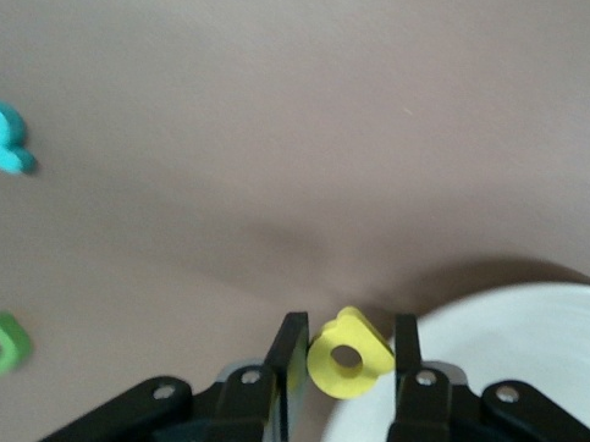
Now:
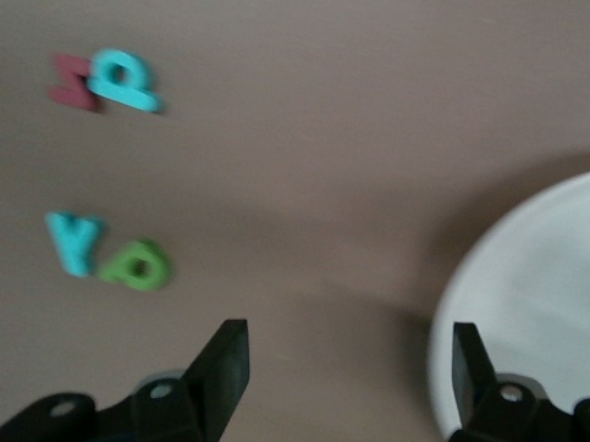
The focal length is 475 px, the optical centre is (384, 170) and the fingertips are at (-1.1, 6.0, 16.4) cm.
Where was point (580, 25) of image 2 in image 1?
[504, 123]
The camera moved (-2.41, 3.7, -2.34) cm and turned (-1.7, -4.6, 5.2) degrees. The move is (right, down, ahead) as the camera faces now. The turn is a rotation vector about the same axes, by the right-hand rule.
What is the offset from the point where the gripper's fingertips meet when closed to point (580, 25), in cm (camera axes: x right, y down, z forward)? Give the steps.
Match in image 1: (504, 123)
Lens distortion: small
With the camera's turn undone = (504, 123) rotated by (1.7, 4.6, -5.2) degrees = (540, 95)
Parallax in y = 95 - 25 = 70 px
Pixels from centre = 95 - 170 = -75 px
Depth = (focal length * move down - pixels from centre * move ahead) / parallax = (475 * 3.7 - (-75) * (-2.34)) / 70 = (1757.5 - 175.5) / 70 = 1582 / 70 = 22.6 cm
Right of the camera = (x - centre x) * depth / focal length = (580 - 384) * 22.6 / 475 = 9.3 cm
Down from the camera = (y - centre y) * depth / focal length = (25 - 170) * 22.6 / 475 = -6.9 cm
Offset = (right, down, depth) - fingertips = (9.3, -6.9, 22.6) - (-1.1, 6.0, 16.4) = (10.4, -12.9, 6.2) cm
Is that point where the fingertips would close? no
